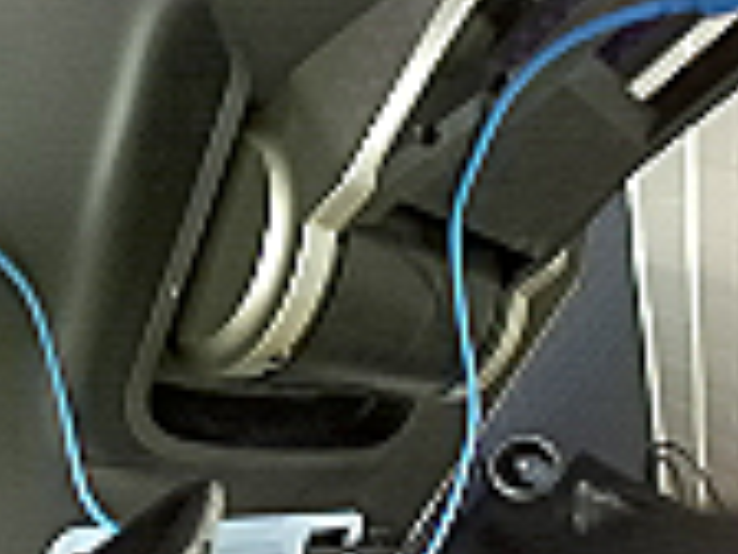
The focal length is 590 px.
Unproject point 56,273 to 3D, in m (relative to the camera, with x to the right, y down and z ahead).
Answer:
(-0.148, -0.002, 0.263)

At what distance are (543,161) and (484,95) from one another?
51mm

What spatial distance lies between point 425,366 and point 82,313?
176 millimetres

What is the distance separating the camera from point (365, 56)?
240 mm

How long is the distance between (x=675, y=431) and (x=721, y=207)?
0.782 meters

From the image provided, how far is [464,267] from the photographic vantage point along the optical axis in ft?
1.009

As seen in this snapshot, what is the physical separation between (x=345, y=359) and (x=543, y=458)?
1.025 m

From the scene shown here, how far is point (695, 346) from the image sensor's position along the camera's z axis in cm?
142.6

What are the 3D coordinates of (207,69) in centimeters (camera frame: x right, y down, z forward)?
(-7.5, -9.6, 26.6)

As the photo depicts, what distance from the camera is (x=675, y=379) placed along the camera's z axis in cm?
154.1

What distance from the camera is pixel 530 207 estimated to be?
0.929 ft

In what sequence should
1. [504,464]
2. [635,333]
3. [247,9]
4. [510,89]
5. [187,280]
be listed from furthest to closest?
[635,333], [504,464], [247,9], [187,280], [510,89]

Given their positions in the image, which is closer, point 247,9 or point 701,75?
point 701,75

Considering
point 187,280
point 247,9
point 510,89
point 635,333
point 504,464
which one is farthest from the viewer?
point 635,333

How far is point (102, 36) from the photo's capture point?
0.260 m

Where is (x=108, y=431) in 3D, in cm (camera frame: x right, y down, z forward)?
(-13.1, 7.8, 28.4)

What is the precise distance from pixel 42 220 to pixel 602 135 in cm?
24.9

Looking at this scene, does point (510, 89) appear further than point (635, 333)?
No

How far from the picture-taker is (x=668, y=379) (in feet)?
5.115

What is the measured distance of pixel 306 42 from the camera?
0.381 meters

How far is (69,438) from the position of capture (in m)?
0.270

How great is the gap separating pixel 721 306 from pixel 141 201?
131.9cm

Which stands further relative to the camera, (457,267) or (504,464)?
(504,464)
